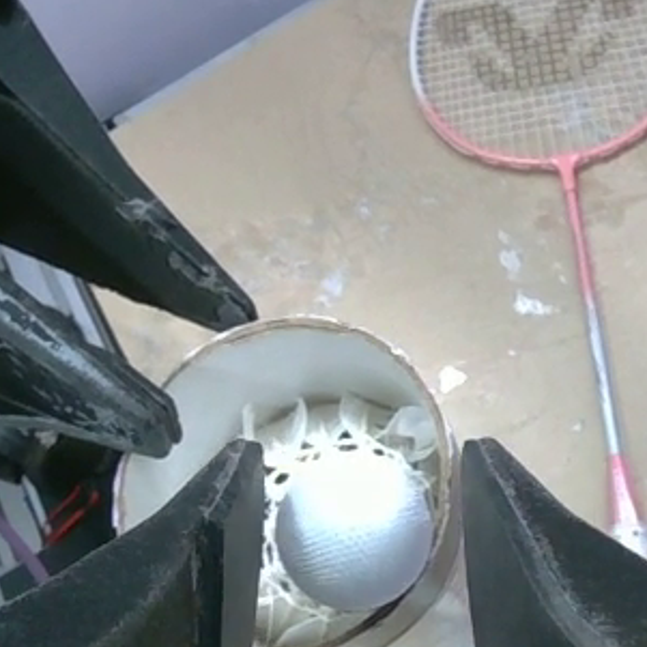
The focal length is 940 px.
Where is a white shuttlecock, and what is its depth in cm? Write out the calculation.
Pixel: (351, 527)
Edge pixels: (324, 604), (386, 451)
Apparent size = sqrt((386 - 324)^2 + (604 - 451)^2) = 165 px
Actual size ≈ 2.8 cm
Depth = focal length * actual size / apparent size = 940 * 2.8 / 165 = 16.0 cm
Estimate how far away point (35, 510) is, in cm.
60.1
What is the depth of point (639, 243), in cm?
60.5
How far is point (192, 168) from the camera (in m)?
0.711
